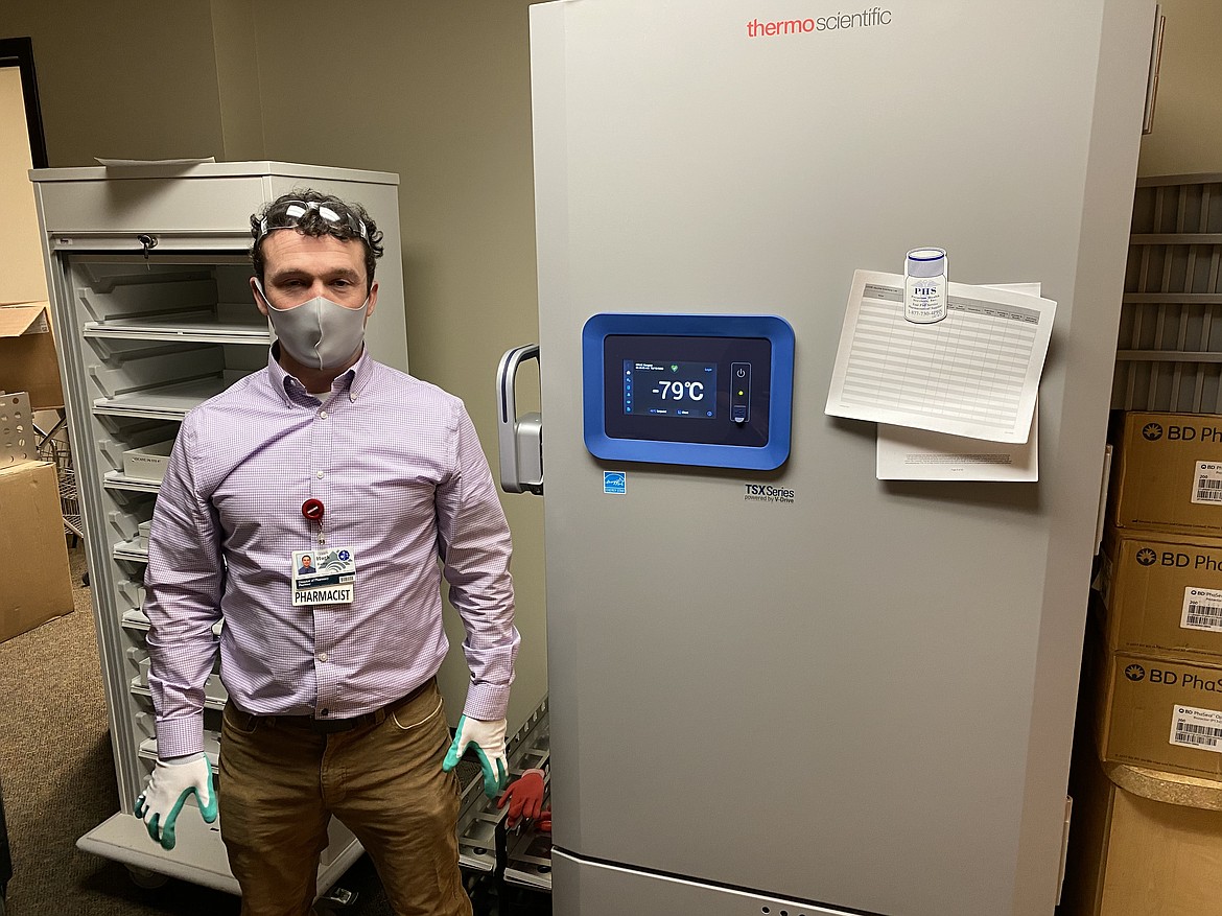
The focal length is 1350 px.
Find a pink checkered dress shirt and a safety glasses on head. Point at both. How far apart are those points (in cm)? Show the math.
Pink checkered dress shirt: at (372, 514), depth: about 187.8 cm
Safety glasses on head: at (302, 210), depth: about 186.9 cm
Offset across the image: about 43.3 cm
Depth offset = 187.8 - 186.9 = 0.9 cm
Straight-line distance = sqrt(offset across the image^2 + depth offset^2) = sqrt(43.3^2 + 0.9^2) = 43.3 cm
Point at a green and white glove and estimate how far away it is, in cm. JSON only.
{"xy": [174, 795], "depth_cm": 192.1}
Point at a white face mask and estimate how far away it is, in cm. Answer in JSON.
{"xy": [319, 331], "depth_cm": 185.2}
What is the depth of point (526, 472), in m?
1.96
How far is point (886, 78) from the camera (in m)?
1.64
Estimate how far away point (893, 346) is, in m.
1.69
